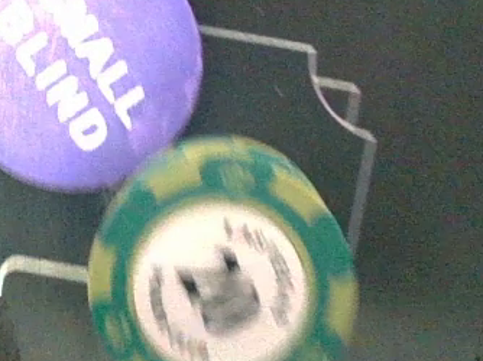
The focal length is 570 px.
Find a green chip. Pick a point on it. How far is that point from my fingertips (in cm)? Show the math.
Where the fingertips would meet: at (247, 332), depth ≈ 9.6 cm
Green chip: at (226, 293), depth ≈ 8.3 cm
Forward = object depth - fingertip depth = 8.3 - 9.6 = -1.3 cm
Right of the fingertips ≈ -0.4 cm
Down from the fingertips ≈ -1.0 cm
Distance = √(forward² + right² + down²) = √((-1.3)² + (-0.4)² + (-1.0)²) = 1.7 cm
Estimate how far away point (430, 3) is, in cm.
10.4
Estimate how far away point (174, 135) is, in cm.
10.2
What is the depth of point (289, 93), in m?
0.106
